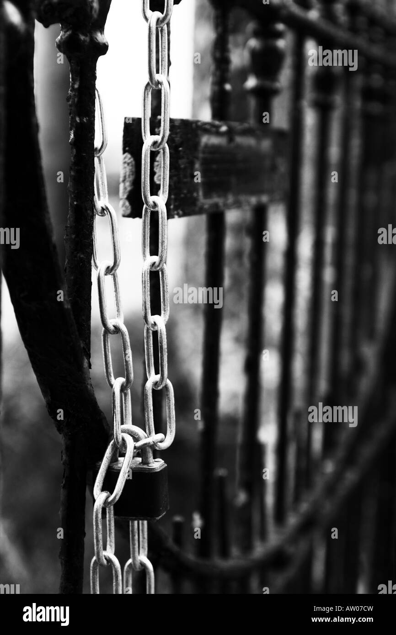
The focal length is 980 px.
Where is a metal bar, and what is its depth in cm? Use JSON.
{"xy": [290, 273], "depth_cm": 124.4}
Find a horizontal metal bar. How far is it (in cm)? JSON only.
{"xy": [208, 166], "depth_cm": 90.9}
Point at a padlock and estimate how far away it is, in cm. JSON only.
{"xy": [140, 483], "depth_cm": 72.6}
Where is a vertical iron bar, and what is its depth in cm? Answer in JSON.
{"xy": [250, 443], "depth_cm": 116.3}
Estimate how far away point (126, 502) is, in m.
0.728
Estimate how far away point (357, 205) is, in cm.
158.6
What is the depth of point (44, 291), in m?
0.697
